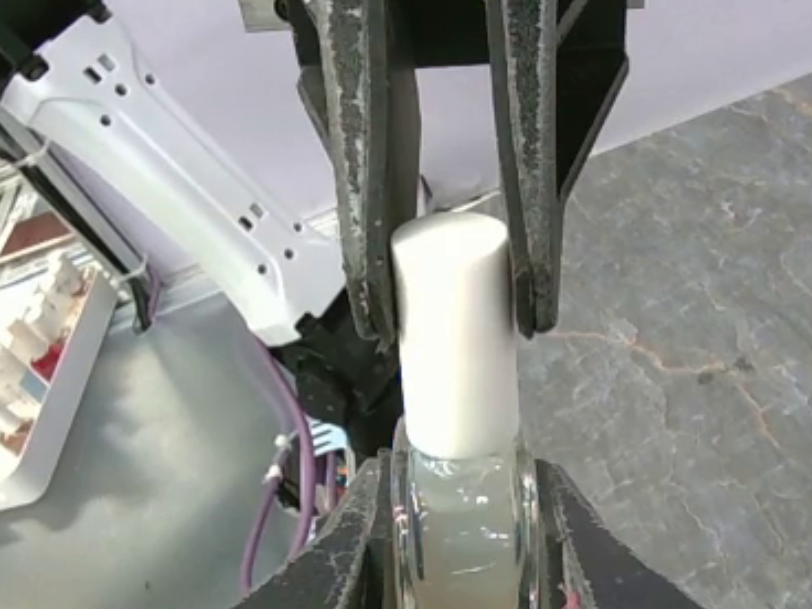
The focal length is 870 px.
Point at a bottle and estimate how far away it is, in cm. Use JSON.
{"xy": [462, 466], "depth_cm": 12.0}
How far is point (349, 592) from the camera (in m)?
0.09
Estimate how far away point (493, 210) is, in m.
0.78
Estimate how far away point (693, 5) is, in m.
0.76
